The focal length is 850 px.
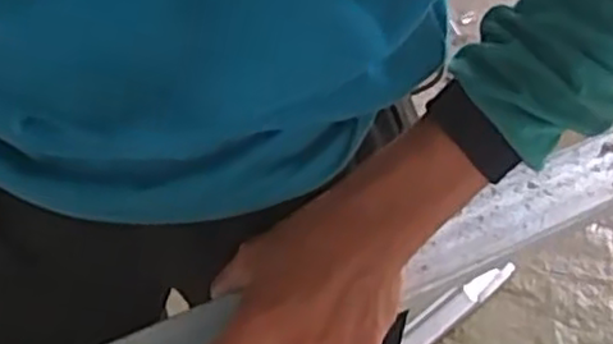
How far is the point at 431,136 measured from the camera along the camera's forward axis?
0.42 metres

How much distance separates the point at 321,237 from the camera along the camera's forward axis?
431mm

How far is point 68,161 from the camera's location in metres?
0.44

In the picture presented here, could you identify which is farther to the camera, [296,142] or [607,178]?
[607,178]

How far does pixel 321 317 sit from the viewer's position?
42.4 cm

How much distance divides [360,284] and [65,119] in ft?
0.52

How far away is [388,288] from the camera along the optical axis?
43.8cm

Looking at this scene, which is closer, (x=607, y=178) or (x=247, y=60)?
(x=247, y=60)

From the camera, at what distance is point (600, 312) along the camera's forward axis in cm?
133.0

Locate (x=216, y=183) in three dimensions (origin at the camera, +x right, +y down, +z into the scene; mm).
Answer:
(-44, 6, 432)

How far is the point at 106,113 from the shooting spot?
15.13 inches

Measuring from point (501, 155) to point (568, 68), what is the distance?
5.7cm

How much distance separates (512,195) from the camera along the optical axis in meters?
0.50

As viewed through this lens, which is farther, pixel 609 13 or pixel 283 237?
pixel 283 237

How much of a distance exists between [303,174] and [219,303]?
3.59 inches

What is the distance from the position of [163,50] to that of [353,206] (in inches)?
5.08

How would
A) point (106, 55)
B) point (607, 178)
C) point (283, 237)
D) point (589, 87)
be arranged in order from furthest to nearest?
1. point (607, 178)
2. point (283, 237)
3. point (589, 87)
4. point (106, 55)

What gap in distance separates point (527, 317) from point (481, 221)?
90.0 cm

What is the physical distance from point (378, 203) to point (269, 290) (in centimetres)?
7.0

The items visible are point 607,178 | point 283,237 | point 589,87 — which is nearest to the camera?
point 589,87

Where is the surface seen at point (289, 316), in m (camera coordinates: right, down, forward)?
(-0.008, 0.072, 0.420)

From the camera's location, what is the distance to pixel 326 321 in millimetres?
425

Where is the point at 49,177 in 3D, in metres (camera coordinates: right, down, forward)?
(-0.132, 0.004, 0.460)
